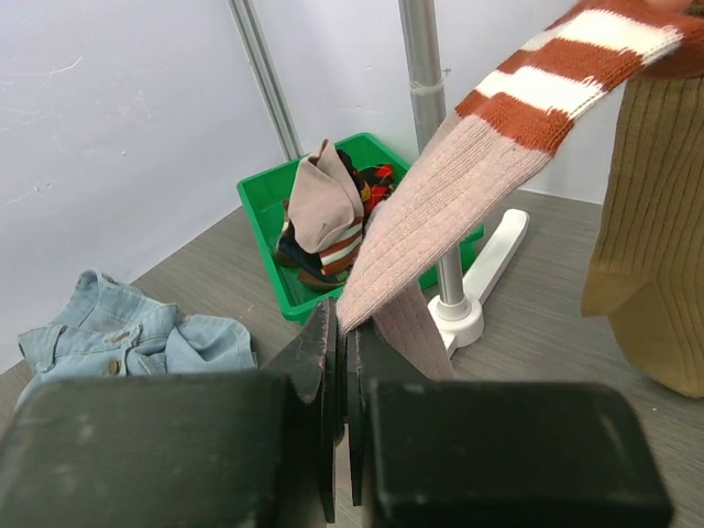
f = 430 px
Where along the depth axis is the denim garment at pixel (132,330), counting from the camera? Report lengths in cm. 50.3
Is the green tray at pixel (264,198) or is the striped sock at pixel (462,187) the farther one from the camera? green tray
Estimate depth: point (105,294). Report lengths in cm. 59.6
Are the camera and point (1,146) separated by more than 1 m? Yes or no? no
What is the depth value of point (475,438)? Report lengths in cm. 3.2
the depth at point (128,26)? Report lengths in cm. 64.3
